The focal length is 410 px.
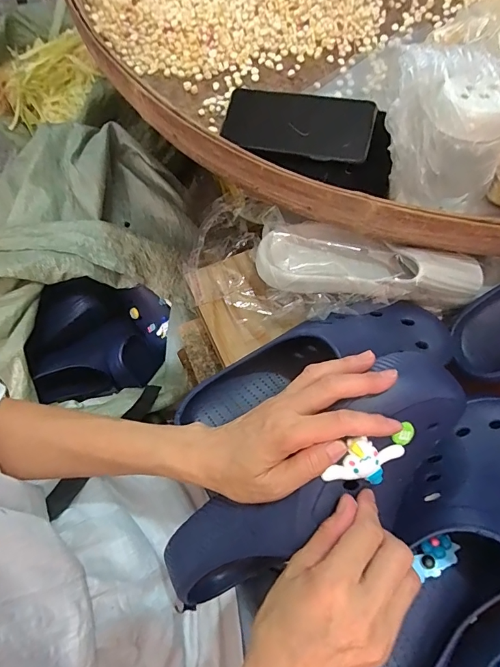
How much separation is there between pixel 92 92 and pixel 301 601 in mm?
1284

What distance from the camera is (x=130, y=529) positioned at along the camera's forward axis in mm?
422

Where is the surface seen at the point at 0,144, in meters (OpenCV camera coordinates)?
(-0.917, -0.695, 1.488)

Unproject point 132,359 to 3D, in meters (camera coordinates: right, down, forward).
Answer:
(-0.247, 0.054, 0.853)

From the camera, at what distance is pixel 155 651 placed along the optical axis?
379 mm

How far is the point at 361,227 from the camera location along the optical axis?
0.404 m

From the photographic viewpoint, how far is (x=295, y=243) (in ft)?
1.273

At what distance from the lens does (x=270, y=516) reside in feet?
0.985

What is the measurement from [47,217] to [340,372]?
74.2 centimetres

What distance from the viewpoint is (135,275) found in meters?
0.780

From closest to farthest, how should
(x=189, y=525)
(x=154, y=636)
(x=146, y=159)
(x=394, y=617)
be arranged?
1. (x=394, y=617)
2. (x=189, y=525)
3. (x=154, y=636)
4. (x=146, y=159)

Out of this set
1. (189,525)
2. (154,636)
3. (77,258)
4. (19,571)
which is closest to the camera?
(19,571)

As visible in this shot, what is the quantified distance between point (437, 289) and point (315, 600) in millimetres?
295

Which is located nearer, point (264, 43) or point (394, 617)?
point (394, 617)

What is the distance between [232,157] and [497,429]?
0.358m

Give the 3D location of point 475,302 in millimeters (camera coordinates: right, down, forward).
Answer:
(231, -32, 414)

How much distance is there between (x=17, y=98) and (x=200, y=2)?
0.909 meters

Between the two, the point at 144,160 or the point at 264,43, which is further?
the point at 144,160

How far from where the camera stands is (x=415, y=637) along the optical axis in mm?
333

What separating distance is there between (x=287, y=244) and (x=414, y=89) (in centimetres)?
17.1

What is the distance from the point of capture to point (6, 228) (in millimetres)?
762

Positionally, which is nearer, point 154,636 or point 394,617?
point 394,617

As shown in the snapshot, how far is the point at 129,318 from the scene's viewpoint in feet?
2.901
